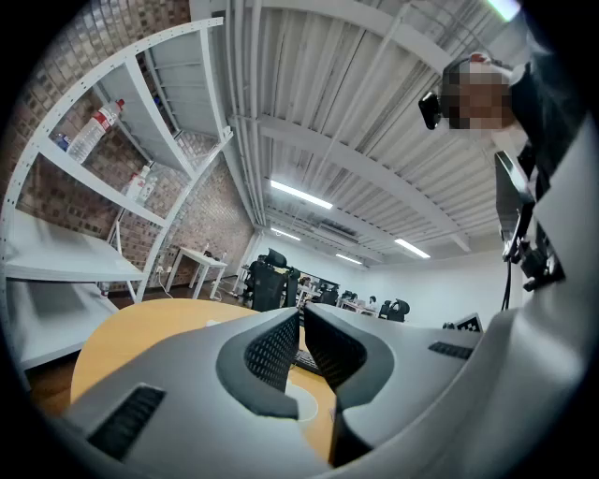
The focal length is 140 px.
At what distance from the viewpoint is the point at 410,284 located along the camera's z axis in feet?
11.090

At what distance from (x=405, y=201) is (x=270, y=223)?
144.90 inches

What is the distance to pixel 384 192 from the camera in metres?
2.272

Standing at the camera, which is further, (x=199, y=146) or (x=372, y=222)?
(x=372, y=222)

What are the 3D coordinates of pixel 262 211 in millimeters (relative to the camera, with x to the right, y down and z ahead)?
(-1107, -810, 3926)

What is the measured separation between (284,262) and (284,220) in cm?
293.0

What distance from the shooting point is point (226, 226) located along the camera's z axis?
302.7 centimetres

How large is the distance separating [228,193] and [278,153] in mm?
1213

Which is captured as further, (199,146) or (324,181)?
(324,181)

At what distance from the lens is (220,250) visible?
3.124 m

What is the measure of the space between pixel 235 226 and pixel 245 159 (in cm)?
192.3

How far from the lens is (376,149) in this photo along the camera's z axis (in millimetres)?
1611

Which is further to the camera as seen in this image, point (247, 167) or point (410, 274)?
point (410, 274)

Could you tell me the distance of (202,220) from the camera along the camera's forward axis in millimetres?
2043

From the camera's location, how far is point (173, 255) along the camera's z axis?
1.597 metres

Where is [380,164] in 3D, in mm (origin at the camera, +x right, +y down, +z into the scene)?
(1180, -1134, 1798)

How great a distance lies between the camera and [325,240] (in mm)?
4377
